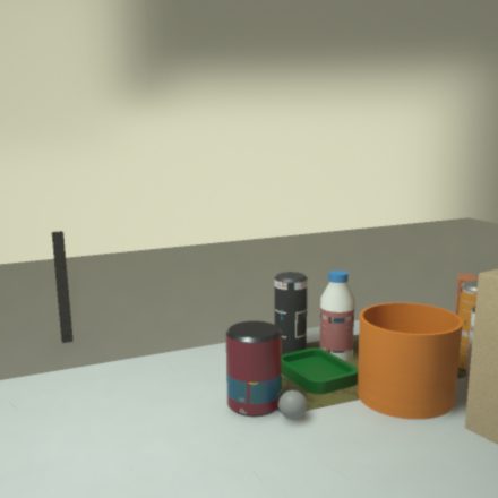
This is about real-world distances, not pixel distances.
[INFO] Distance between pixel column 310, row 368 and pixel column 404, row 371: 0.19 metres
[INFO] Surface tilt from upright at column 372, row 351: 1 deg
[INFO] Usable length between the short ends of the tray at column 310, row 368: 0.10 metres
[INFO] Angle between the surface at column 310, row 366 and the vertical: 89 deg
